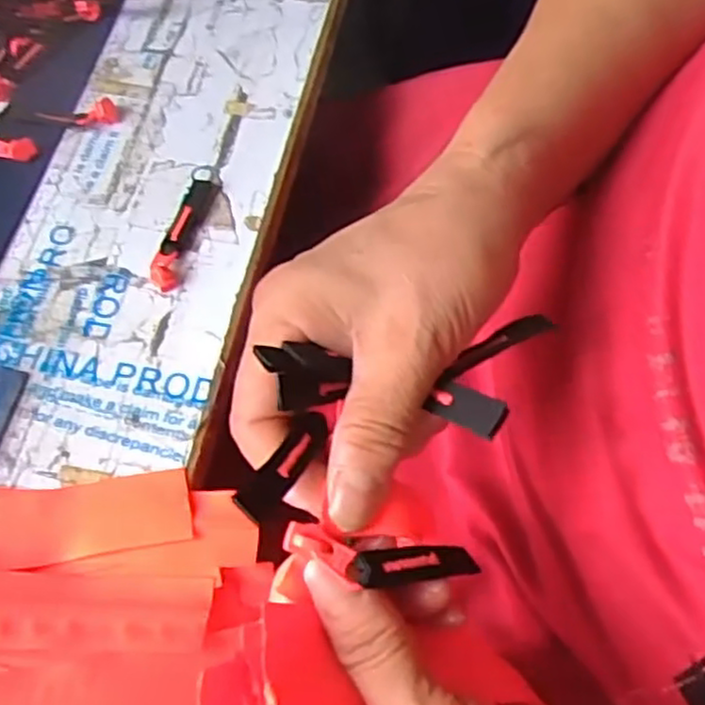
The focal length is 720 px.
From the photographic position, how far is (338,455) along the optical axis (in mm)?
223

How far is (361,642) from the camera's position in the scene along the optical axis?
0.683ft

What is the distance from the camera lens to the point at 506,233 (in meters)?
0.23

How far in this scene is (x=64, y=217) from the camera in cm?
38.0

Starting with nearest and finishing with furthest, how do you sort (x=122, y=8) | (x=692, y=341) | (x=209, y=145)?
1. (x=692, y=341)
2. (x=209, y=145)
3. (x=122, y=8)

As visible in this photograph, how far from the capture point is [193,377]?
0.34 metres

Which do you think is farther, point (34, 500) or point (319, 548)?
point (34, 500)

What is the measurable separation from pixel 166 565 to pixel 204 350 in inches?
3.97

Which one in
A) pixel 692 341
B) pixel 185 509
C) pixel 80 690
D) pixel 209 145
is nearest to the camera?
pixel 692 341

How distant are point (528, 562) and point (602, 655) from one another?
4.5 centimetres

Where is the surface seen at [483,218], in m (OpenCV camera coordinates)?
(0.042, -0.043, 0.228)

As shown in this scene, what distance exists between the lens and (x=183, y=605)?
0.961ft

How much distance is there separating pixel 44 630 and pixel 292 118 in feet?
0.93

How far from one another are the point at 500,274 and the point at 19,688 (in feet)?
0.74

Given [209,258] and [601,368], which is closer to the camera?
[601,368]

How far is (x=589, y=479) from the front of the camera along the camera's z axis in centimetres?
28.1

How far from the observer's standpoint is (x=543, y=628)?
0.30 m

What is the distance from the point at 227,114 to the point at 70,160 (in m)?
0.09

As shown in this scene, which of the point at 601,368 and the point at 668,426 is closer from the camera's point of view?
the point at 668,426

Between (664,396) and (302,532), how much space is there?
0.426 ft

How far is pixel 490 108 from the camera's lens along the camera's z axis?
0.844 ft

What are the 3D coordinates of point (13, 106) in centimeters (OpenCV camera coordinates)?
(-19.3, -14.0, 41.0)

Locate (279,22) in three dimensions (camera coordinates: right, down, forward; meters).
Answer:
(-0.044, -0.199, 0.432)
